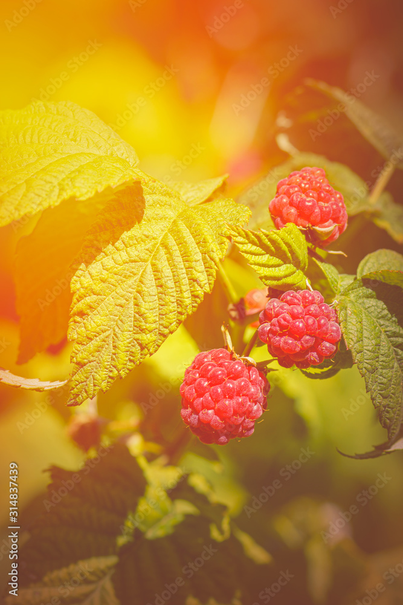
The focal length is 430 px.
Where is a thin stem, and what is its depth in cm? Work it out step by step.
Position in the image: (381, 183)
Edges: (369, 204), (392, 162)
Apparent span = sqrt((392 - 369)**2 + (204 - 162)**2) = 48 px
True span ~ 1.4 cm
Depth = focal length * true span / apparent span = 430 * 1.4 / 48 = 12.5 cm
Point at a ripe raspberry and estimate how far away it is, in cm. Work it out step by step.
Position in the image: (222, 397)
Edges: (219, 444), (225, 349)
Apparent span = sqrt((225 - 219)**2 + (444 - 349)**2) = 95 px
True span ~ 1.8 cm
Depth = focal length * true span / apparent span = 430 * 1.8 / 95 = 8.1 cm
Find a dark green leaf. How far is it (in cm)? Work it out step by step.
Position in the image: (83, 511)
Edges: (25, 579), (132, 457)
Apparent span = sqrt((132 - 25)**2 + (579 - 457)**2) = 162 px
True span ~ 4.2 cm
Depth = focal length * true span / apparent span = 430 * 4.2 / 162 = 11.1 cm
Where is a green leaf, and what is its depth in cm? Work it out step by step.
Position in the image: (141, 277)
Edges: (70, 403), (217, 199)
Apparent span = sqrt((217 - 70)**2 + (403 - 199)**2) = 251 px
True span ~ 4.8 cm
Depth = focal length * true span / apparent span = 430 * 4.8 / 251 = 8.2 cm
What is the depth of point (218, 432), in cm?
8.3
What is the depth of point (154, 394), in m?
0.14
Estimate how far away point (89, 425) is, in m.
0.13
